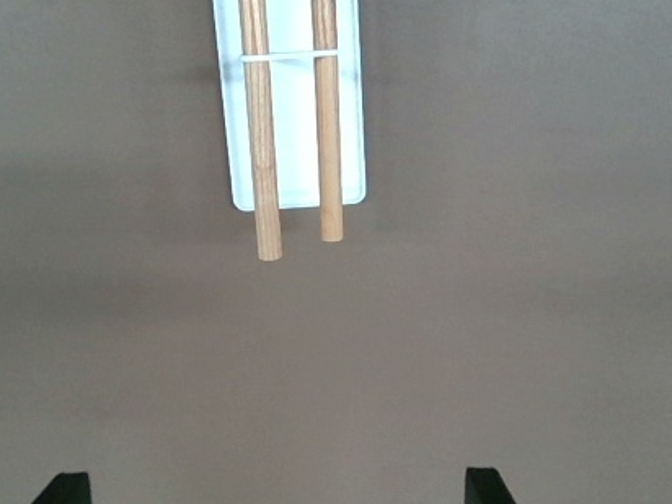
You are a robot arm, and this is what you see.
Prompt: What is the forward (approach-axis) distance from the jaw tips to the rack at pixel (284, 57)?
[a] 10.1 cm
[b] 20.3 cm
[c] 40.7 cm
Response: b

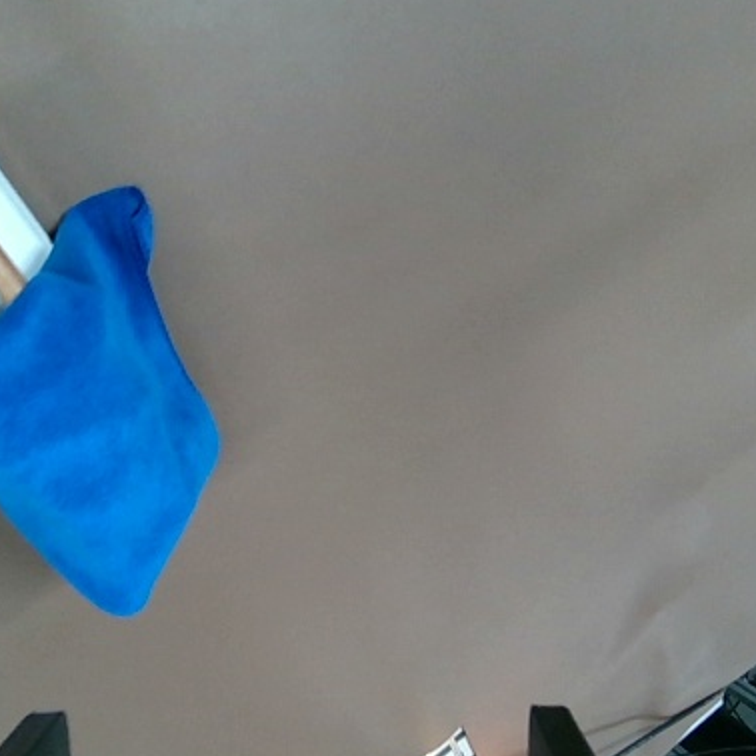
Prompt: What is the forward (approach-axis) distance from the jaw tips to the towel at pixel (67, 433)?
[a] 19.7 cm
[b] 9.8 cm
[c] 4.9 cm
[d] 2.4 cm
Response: a

